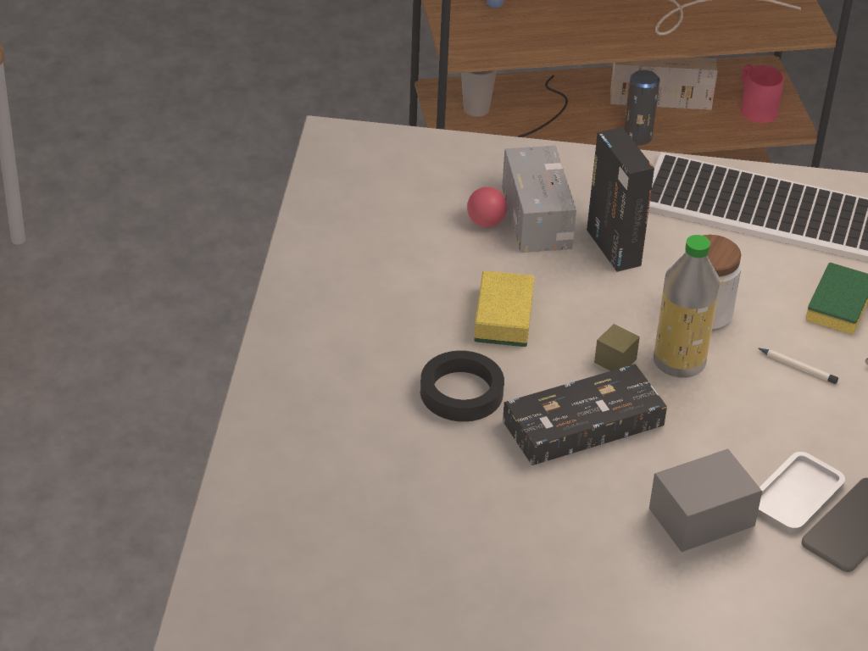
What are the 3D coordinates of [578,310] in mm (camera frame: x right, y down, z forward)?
(195, -20, 2770)

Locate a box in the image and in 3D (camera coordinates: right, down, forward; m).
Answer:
[620, 198], at (0.250, -0.170, 2.763)

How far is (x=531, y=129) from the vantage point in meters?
3.739

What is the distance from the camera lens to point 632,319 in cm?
276.1

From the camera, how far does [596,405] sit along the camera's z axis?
258.3cm

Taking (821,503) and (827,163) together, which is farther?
(827,163)

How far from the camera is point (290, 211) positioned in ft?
9.531

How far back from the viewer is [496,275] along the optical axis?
276.4cm

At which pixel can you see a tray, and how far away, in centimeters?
(798, 492), 252.9 centimeters

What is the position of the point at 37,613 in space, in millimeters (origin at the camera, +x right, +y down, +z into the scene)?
(-658, 478, 3412)

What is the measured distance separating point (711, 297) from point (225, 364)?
4.865 ft

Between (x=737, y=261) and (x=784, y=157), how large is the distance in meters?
1.786

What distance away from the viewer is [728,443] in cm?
259.1

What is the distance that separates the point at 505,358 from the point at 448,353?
8.2 cm

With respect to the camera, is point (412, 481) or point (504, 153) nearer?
point (412, 481)

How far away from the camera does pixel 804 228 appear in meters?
2.891

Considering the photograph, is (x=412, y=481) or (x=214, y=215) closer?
(x=412, y=481)

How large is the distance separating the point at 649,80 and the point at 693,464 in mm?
1309

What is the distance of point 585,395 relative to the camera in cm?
259.6
